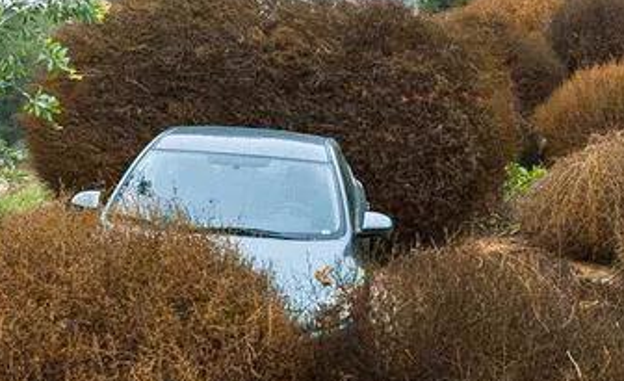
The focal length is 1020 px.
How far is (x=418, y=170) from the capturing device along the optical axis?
10341mm

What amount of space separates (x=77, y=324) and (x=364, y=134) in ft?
23.3

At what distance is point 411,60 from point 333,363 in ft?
23.1

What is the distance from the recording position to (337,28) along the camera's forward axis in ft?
35.0

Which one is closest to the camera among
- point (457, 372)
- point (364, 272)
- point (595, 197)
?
point (457, 372)

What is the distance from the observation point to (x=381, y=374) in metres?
3.68

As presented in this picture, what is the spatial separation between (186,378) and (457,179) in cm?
734

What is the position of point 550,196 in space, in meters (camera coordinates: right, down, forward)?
(2.24, 0.05, 9.46)

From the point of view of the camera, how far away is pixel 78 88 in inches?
416

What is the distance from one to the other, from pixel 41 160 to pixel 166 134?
4.08 meters

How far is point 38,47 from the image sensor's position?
5986 millimetres

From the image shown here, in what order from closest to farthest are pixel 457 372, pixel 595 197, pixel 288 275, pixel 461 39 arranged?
pixel 457 372
pixel 288 275
pixel 595 197
pixel 461 39

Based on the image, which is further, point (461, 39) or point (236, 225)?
point (461, 39)

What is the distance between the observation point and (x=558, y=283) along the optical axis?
4645 mm

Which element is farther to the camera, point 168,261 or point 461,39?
point 461,39

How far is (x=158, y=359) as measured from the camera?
332 centimetres

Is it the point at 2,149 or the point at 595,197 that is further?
the point at 595,197

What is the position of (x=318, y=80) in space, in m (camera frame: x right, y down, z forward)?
(0.07, -1.12, 10.49)

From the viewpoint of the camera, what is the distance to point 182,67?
10.6m

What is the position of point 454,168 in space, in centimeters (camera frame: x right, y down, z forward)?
(145, -23, 1036)

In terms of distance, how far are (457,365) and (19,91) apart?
3490 mm

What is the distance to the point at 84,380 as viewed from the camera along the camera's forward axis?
3.28 meters

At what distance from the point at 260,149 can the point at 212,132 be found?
496 mm
